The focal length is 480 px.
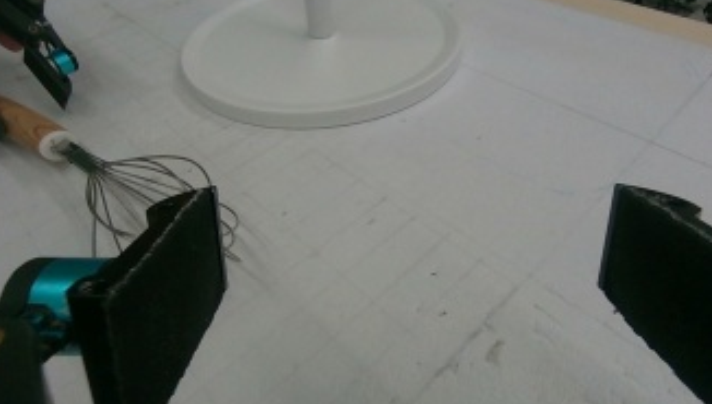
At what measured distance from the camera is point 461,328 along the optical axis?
0.620 feet

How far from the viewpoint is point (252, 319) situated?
198mm

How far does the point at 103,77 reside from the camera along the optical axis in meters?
0.351

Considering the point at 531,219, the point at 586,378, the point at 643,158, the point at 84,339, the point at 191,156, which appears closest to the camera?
the point at 84,339

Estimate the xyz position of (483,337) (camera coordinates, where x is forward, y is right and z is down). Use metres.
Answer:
(0.185, 0.050, 0.053)

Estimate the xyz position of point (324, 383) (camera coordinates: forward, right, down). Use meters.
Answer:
(0.178, -0.012, 0.067)

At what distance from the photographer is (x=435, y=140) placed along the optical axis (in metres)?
0.273

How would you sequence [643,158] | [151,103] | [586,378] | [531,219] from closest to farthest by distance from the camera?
[586,378] → [531,219] → [643,158] → [151,103]

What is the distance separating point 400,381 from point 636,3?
1726 millimetres

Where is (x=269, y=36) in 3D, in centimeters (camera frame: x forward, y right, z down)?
(35.8, -6.5, -12.6)

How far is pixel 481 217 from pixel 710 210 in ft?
0.354

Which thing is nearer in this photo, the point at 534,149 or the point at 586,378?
the point at 586,378

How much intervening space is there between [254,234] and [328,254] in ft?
0.128

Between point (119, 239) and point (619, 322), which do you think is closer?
point (619, 322)

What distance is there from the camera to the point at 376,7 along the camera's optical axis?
0.380m

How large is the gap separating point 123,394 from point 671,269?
0.086 metres

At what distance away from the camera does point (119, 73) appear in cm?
35.5

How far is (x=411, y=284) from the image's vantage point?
0.672 feet

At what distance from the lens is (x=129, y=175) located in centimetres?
26.9

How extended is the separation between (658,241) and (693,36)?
34.7 cm

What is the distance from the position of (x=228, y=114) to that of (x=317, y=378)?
0.602 ft

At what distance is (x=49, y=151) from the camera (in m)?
0.275

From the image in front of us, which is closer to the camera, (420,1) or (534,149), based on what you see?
(534,149)
